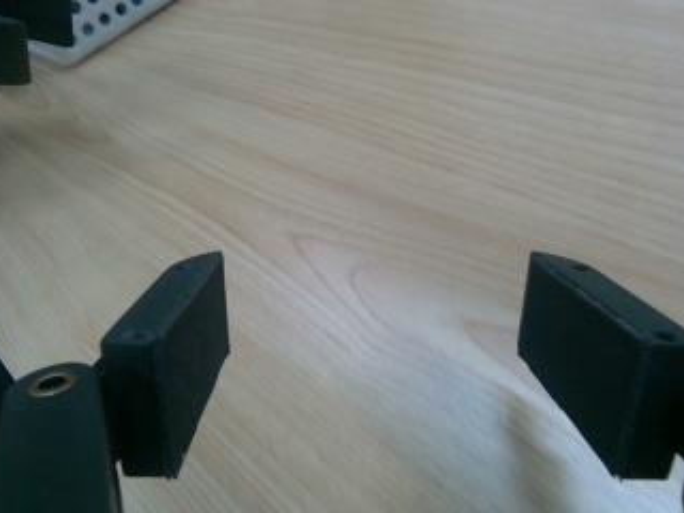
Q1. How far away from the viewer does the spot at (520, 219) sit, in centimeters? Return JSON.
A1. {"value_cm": 15}

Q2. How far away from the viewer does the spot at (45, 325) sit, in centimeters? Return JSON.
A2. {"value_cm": 17}

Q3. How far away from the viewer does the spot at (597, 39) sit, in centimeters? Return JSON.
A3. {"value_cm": 21}

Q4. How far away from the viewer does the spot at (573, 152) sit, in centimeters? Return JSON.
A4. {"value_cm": 17}

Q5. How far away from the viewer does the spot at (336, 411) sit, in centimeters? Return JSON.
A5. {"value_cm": 13}

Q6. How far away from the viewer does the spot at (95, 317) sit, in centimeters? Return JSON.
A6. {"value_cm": 17}

